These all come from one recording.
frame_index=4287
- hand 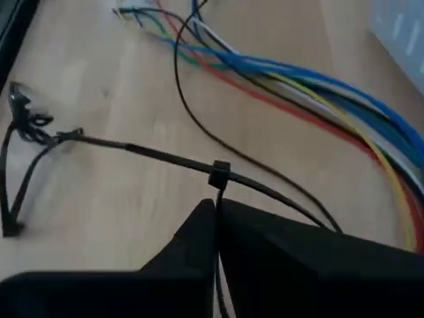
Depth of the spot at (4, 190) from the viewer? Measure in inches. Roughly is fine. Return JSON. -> {"answer_in": 8}
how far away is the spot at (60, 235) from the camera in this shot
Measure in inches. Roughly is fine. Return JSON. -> {"answer_in": 8}
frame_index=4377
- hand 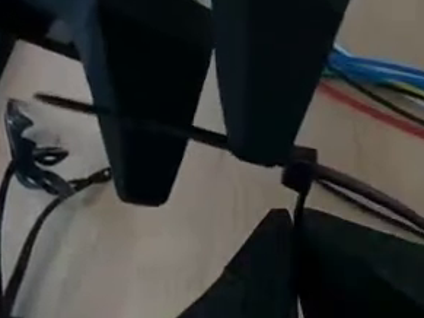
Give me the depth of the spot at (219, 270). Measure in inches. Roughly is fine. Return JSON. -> {"answer_in": 8}
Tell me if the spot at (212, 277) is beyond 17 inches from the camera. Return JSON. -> {"answer": false}
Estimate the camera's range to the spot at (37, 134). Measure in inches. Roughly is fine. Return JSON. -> {"answer_in": 13}
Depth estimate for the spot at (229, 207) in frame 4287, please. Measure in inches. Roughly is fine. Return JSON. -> {"answer_in": 4}
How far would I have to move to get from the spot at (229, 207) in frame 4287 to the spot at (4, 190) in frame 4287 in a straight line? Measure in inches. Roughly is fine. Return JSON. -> {"answer_in": 8}
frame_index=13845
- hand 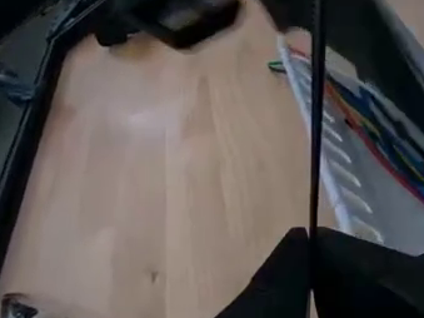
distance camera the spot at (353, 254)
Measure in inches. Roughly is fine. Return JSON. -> {"answer_in": 3}
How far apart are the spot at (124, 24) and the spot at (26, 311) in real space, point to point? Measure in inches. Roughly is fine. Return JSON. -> {"answer_in": 12}
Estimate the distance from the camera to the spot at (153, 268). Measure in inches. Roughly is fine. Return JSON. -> {"answer_in": 9}
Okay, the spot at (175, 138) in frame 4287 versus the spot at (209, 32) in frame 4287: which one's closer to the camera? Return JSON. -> {"answer": "spot at (175, 138) in frame 4287"}
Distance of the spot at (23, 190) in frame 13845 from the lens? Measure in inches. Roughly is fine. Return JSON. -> {"answer_in": 16}
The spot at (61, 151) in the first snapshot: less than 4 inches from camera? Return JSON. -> {"answer": false}
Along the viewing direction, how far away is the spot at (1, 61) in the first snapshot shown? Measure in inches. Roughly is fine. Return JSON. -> {"answer_in": 13}
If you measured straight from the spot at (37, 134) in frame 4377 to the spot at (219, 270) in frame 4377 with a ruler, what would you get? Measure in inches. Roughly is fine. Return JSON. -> {"answer_in": 7}
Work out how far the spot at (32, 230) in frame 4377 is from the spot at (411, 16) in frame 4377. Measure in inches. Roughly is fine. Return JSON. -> {"answer_in": 9}
